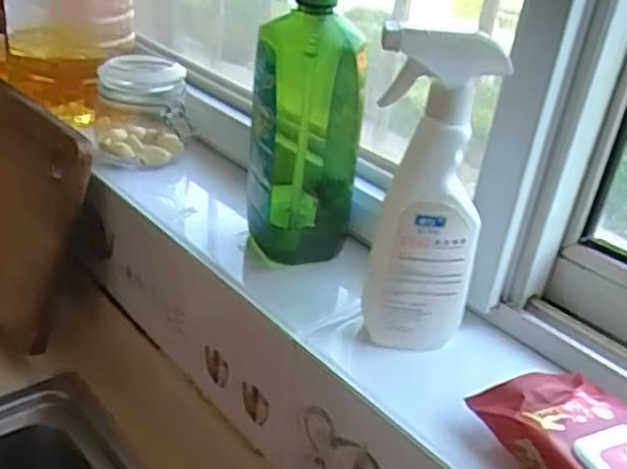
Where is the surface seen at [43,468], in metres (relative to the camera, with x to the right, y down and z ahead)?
(-0.292, 0.254, 0.723)

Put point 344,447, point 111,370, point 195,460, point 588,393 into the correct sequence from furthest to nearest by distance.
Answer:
point 111,370 > point 195,460 > point 344,447 > point 588,393

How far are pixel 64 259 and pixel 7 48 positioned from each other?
0.916ft

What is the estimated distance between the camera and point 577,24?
0.447m

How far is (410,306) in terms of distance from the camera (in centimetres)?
49.9

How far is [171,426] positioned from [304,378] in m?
0.160

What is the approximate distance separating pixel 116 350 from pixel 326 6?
1.555 feet

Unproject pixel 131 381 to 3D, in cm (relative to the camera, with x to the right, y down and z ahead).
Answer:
(-21.1, 17.1, 77.4)

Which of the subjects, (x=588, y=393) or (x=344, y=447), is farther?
(x=344, y=447)

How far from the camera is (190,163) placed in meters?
0.775

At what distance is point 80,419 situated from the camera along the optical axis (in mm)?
707

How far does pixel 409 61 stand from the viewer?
43.7 cm

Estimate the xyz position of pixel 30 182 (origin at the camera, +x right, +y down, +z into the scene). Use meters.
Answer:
(-0.314, -0.058, 0.742)

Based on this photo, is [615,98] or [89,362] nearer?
[615,98]

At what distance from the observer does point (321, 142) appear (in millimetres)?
679

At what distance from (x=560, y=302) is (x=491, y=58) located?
0.831 ft

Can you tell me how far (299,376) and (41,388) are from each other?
0.284 metres

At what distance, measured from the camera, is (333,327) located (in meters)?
0.534

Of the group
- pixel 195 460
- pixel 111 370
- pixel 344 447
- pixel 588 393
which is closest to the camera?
pixel 588 393

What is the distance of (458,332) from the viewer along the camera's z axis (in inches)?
20.79

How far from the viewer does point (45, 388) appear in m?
0.727

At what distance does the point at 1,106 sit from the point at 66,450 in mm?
384

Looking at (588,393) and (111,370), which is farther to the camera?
(111,370)
